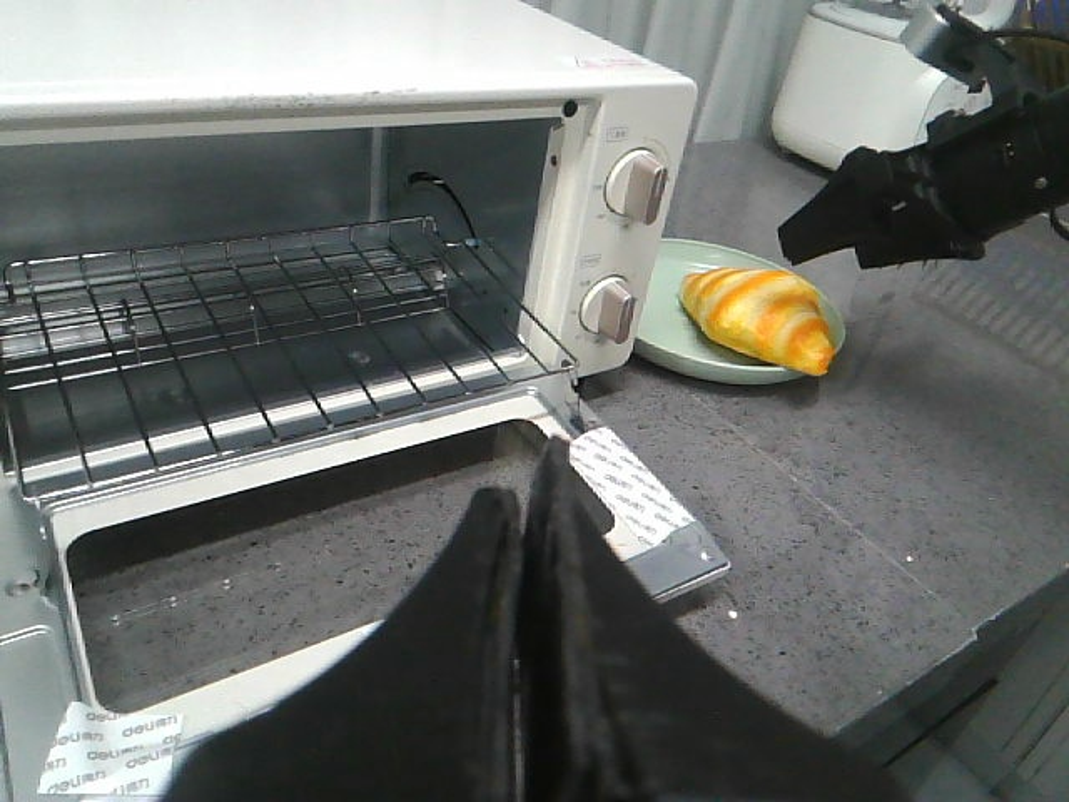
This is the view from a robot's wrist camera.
Q1. When passing the oven @ 324,251 over to the bread @ 762,313, does the object travel leftward in the photo?
A1. no

Q2. From the viewpoint of someone facing the lens, which side is the bread @ 762,313 on when compared to the oven @ 324,251, left or right?
A2. left

